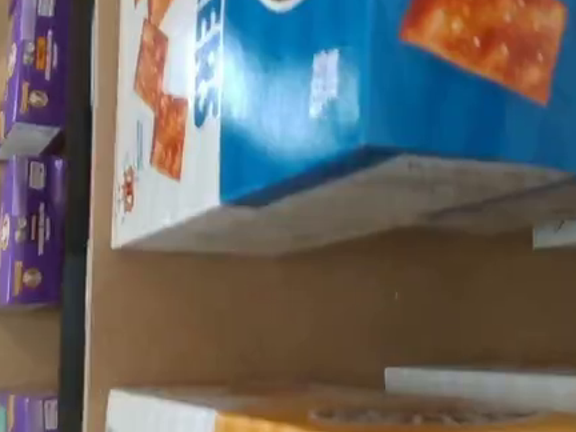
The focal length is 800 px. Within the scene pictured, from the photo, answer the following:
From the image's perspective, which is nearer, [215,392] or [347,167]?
[347,167]

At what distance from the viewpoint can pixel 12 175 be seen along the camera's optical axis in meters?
0.774

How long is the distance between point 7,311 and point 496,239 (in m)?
0.672

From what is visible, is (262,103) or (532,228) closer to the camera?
(262,103)

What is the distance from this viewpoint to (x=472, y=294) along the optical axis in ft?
1.348

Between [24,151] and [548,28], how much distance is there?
786 millimetres

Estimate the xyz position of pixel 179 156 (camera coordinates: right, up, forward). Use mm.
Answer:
(-34, 19, 253)

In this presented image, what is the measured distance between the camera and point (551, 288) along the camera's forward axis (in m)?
0.432

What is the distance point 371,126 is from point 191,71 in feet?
0.366

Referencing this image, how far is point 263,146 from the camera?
0.631 ft

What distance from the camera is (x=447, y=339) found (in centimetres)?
40.1

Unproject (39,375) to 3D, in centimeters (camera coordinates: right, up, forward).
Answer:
(-28.3, -18.2, 93.8)

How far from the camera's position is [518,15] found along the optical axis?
159mm

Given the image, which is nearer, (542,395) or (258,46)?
(258,46)

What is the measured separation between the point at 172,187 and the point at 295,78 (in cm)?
9.1

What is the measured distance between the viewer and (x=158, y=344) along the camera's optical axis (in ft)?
1.111

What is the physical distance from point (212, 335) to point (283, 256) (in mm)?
48

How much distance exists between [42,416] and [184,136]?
1.859 feet

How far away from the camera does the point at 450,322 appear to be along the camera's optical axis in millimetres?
403

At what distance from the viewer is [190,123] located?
0.245 metres

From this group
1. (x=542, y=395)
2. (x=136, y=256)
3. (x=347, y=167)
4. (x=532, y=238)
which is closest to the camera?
(x=347, y=167)

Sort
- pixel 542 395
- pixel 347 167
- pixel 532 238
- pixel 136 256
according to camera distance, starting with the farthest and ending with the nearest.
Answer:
pixel 532 238 > pixel 136 256 > pixel 542 395 > pixel 347 167

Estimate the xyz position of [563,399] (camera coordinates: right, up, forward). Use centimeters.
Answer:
(9.2, -6.1, 26.6)
